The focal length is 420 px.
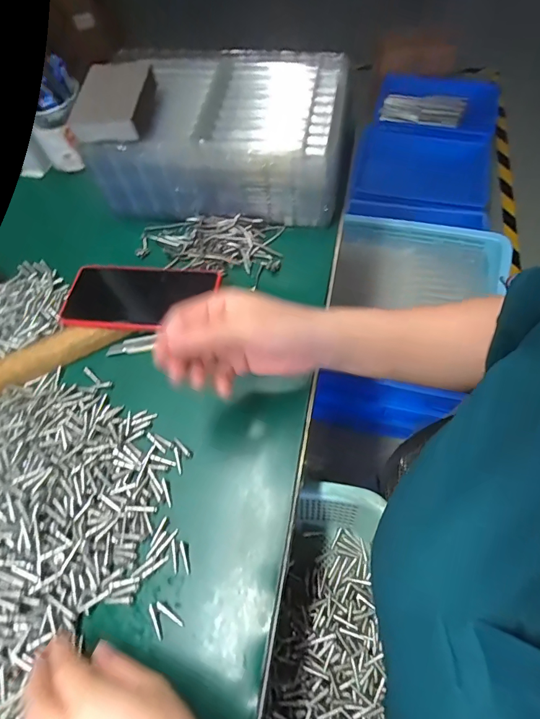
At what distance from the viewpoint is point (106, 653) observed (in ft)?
0.918

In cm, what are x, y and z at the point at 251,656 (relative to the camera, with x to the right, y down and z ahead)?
(-1.4, 21.5, 30.2)

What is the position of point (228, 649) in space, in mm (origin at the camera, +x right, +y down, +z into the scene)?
(-31, 213, 306)

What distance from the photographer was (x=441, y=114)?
1435 mm

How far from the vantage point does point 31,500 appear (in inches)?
13.24

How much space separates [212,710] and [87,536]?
0.156 meters

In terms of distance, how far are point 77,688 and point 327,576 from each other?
10.23 inches

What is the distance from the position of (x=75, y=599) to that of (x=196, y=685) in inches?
4.36

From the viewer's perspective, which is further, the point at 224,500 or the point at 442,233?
the point at 442,233

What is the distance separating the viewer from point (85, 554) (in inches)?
13.12

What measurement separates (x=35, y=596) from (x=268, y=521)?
7.23 inches

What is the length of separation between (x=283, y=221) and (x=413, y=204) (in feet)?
2.848

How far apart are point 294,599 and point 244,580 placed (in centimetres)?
12.6

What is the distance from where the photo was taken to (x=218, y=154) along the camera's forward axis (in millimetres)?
421

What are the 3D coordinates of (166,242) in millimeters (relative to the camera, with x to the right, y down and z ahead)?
(-124, -140, 500)

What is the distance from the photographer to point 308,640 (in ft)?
1.311

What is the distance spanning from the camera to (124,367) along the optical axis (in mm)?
426

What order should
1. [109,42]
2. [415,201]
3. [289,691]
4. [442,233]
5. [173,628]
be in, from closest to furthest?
[173,628], [289,691], [442,233], [415,201], [109,42]

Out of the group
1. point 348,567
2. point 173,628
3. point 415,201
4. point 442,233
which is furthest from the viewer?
point 415,201

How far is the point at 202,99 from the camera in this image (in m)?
0.446

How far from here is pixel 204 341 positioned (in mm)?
286

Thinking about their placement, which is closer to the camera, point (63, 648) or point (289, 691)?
point (63, 648)

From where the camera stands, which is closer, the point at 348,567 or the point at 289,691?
the point at 289,691
